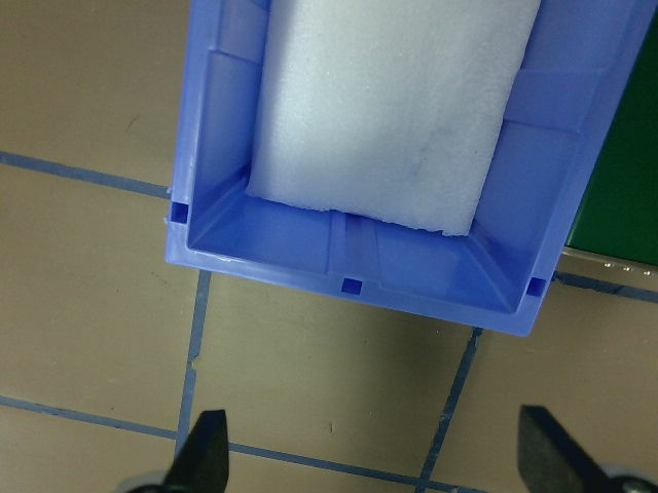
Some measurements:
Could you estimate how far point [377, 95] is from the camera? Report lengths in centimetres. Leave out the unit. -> 31.4
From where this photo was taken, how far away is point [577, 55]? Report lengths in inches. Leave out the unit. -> 9.4
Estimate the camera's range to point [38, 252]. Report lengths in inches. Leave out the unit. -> 15.4
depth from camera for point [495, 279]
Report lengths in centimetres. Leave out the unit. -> 28.1
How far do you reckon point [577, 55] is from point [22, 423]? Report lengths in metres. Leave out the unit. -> 0.534
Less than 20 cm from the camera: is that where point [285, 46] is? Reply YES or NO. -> NO
